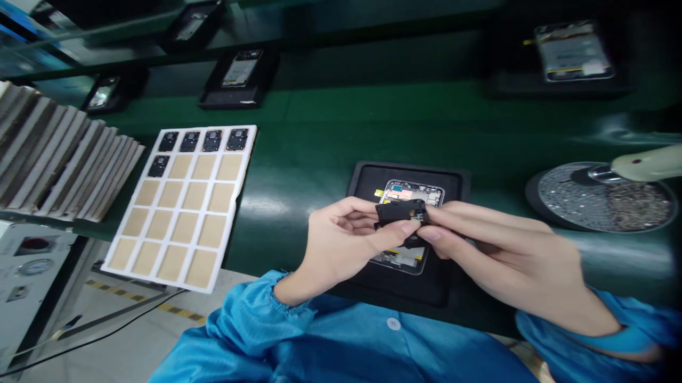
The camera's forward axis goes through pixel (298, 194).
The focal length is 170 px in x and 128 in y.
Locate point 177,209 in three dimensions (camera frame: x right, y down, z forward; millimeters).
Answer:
(-245, 41, 347)

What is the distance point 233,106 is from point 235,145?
152mm

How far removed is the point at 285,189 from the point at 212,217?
0.154 m

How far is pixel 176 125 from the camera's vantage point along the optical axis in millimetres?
423

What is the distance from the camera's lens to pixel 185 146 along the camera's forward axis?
15.30 inches

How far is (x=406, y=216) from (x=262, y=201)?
23.2 cm

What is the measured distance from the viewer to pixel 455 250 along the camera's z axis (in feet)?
0.453

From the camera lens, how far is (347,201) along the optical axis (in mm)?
174

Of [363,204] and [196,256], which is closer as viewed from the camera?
[363,204]

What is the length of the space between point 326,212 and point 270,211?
0.489 feet

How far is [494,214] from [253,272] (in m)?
0.303

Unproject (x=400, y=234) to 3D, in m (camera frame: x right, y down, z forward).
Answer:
(0.084, 0.044, 0.142)

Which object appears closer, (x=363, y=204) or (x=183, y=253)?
(x=363, y=204)

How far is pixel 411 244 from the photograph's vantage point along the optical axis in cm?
17.0

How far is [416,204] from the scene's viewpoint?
5.76 inches

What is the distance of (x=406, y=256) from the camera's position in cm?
22.9

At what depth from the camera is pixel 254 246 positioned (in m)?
0.294

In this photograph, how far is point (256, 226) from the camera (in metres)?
0.303

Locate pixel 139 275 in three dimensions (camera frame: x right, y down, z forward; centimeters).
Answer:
(-29.0, 19.5, 31.0)

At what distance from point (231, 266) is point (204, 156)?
299 mm
